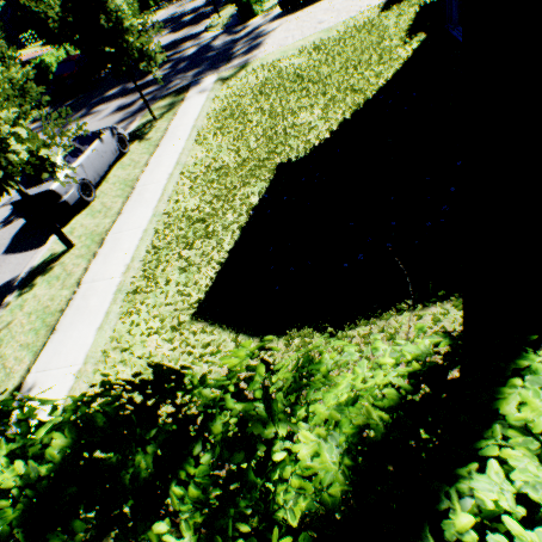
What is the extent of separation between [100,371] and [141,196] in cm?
590

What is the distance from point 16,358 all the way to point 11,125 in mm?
4666

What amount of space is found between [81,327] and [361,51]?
488 inches

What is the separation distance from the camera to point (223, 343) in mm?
6548

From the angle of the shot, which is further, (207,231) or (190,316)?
(207,231)

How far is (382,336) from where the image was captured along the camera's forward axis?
5.08 metres

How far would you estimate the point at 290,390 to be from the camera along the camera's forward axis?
244cm

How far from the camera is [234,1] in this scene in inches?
980

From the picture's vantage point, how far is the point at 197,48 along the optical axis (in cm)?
2393

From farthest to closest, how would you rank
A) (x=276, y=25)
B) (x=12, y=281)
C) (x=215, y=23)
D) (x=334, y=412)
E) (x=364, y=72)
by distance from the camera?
(x=215, y=23) > (x=276, y=25) > (x=364, y=72) > (x=12, y=281) > (x=334, y=412)

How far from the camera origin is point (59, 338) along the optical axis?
809 cm

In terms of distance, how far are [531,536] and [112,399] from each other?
2.46 meters

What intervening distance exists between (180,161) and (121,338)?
22.1 ft

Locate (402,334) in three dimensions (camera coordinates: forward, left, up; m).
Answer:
(4.97, -1.74, -0.83)

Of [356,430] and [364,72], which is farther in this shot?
[364,72]

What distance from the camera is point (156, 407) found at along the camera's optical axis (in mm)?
2509

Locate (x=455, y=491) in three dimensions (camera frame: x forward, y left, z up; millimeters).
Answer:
(1538, -745, -882)

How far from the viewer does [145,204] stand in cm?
1100

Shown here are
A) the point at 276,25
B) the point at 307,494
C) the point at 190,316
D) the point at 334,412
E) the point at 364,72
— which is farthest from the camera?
the point at 276,25

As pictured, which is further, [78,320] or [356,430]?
[78,320]

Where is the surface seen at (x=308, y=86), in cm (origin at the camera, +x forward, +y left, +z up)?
(1266, -130, 631)

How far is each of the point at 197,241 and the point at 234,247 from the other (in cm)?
121

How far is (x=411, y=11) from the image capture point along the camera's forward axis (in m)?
13.5
